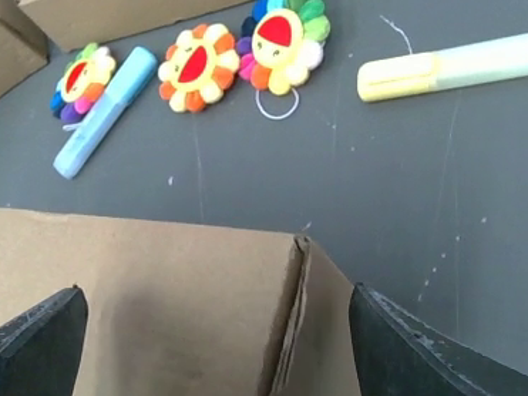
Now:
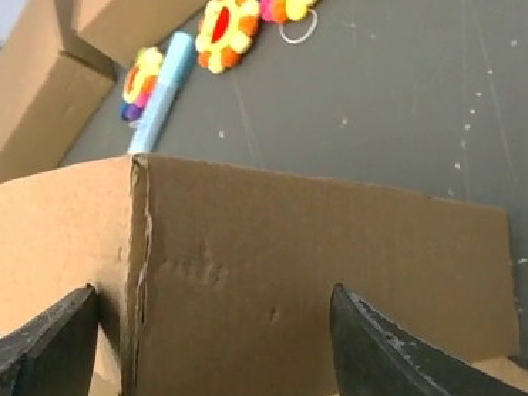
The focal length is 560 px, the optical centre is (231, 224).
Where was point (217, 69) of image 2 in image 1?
[178, 108]
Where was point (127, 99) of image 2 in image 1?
[64, 96]
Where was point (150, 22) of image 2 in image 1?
[107, 20]
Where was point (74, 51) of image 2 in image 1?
[10, 21]
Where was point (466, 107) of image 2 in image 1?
[429, 263]
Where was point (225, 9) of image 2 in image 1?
[202, 49]
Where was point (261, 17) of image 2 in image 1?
[238, 73]
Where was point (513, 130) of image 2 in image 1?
[466, 303]
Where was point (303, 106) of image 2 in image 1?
[267, 189]
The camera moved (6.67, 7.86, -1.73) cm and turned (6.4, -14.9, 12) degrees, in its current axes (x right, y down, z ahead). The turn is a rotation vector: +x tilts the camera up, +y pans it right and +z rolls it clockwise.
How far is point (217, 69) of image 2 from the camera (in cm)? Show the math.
Same point in image 1: (178, 108)
Lens distortion: small
With the camera's turn undone = (178, 108) rotated by (-6.4, 14.9, -12) degrees = (307, 170)
Shift in y = 170 - 69 = 101 px
Pixels from centre = 170 - 224 = -54 px
Depth = (focal length × move down - pixels from centre × move ahead) / shift = (560 × 7.86 - (-54) × (-1.73)) / 101 = (4401.6 - 93.42) / 101 = 4308.18 / 101 = 42.7 cm
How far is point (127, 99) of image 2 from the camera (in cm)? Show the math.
Same point in image 1: (64, 96)
Lens distortion: small
With the camera's turn undone = (64, 96) rotated by (-6.4, 14.9, -12) degrees = (200, 185)
Shift in y = 185 - 99 = 86 px
Pixels from centre = 185 - 224 = -39 px
Depth = (focal length × move down - pixels from centre × move ahead) / shift = (560 × 7.86 - (-39) × (-1.73)) / 86 = (4401.6 - 67.47) / 86 = 4334.13 / 86 = 50.4 cm
